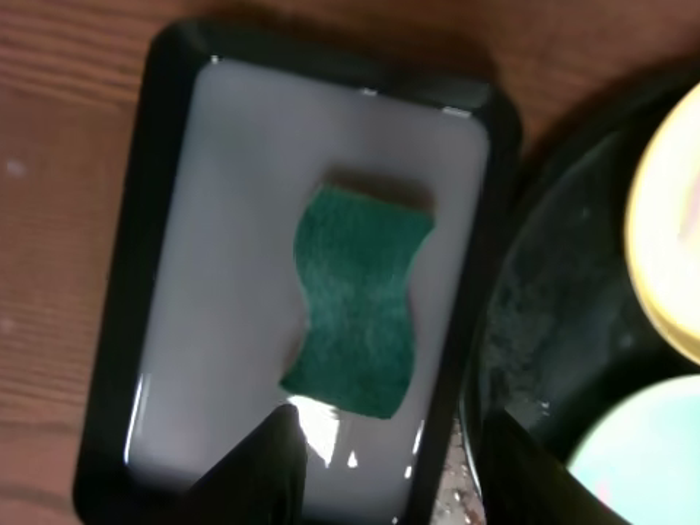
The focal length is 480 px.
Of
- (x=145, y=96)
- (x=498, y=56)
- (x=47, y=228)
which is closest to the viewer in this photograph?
(x=145, y=96)

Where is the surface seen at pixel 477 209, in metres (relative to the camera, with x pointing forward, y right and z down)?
(0.268, 0.074, -0.031)

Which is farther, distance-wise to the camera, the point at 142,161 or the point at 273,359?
the point at 273,359

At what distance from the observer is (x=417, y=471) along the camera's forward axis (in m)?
0.275

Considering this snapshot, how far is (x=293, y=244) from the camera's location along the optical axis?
250 millimetres

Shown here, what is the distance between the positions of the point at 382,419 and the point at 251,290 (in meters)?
0.104

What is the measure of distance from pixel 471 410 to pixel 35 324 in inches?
10.20

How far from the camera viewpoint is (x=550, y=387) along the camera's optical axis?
0.274 metres

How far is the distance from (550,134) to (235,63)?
0.183m

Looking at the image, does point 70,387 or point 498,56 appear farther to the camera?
point 70,387

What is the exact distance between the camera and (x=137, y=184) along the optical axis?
24.5 cm

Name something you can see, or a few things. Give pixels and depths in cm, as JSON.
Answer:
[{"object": "green sponge", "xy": [359, 299], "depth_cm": 24.9}, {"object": "small black tray", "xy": [145, 218], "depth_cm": 25.8}]

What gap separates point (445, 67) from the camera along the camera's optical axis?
0.266 meters

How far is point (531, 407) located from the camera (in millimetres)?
276

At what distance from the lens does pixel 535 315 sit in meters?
0.272

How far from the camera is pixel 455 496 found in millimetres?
287

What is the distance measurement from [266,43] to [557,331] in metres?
0.227

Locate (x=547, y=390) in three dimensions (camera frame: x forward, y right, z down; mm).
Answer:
(275, 119, 77)
